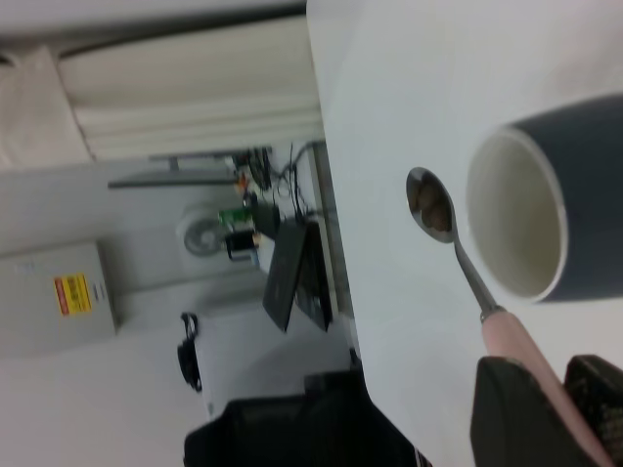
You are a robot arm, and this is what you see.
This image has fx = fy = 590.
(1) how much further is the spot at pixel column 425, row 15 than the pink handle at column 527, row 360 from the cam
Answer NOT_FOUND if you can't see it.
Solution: 36.3 centimeters
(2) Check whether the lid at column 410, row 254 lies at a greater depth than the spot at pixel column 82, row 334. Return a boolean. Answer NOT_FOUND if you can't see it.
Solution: NOT_FOUND
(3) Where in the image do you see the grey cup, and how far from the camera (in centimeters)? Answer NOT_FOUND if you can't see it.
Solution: column 546, row 214, 27.3 centimeters
